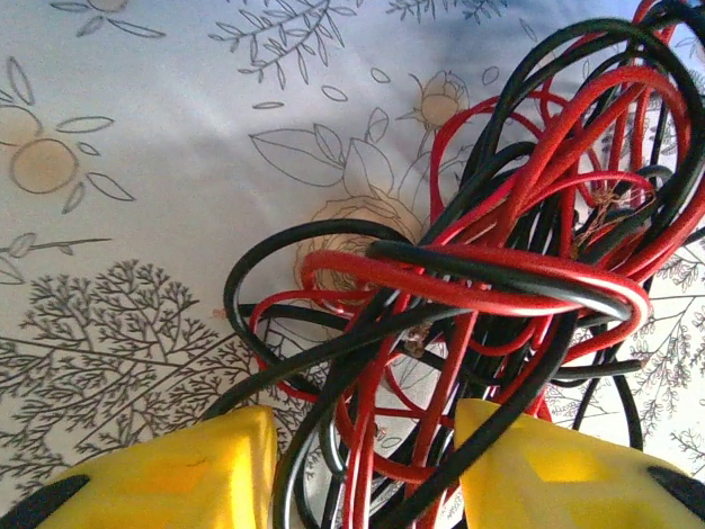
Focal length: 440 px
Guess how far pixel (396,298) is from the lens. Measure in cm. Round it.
9 cm

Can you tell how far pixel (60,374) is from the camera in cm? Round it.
9 cm

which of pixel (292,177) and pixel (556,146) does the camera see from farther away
Pixel (292,177)

